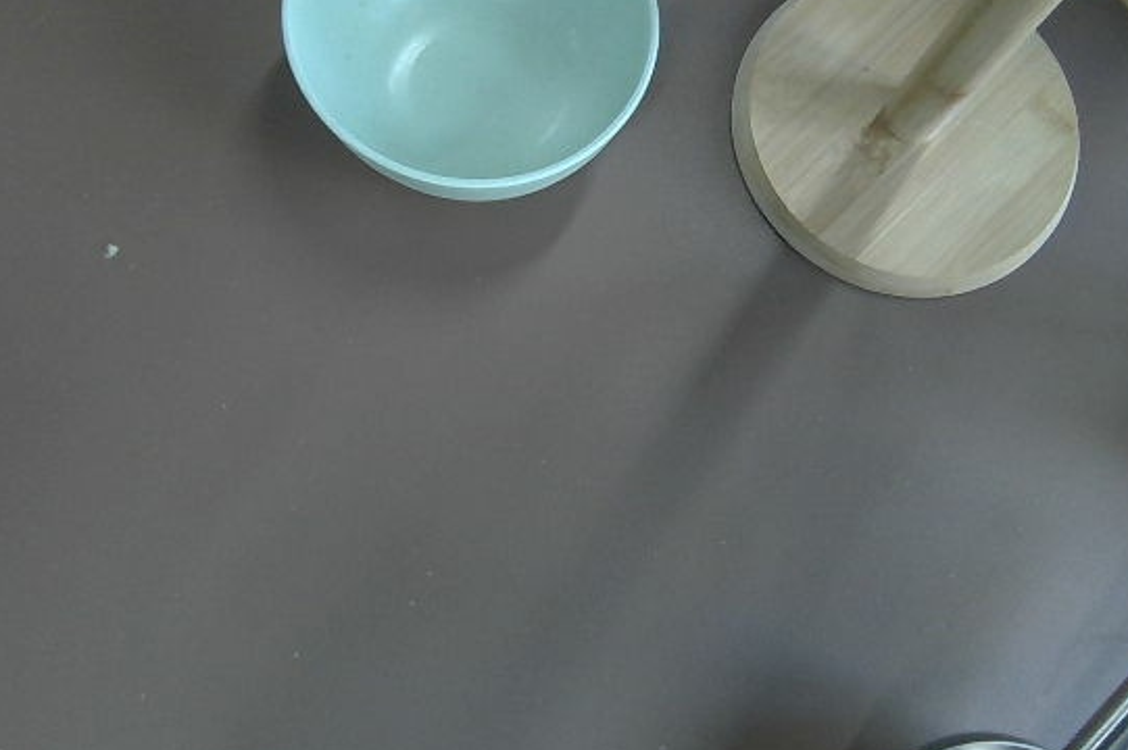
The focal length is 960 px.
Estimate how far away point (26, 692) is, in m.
0.332
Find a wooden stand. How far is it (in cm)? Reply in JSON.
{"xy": [905, 126], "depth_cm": 39.1}
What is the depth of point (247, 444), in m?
0.358
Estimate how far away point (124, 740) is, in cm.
33.2
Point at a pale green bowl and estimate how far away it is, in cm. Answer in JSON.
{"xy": [470, 17], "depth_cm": 39.4}
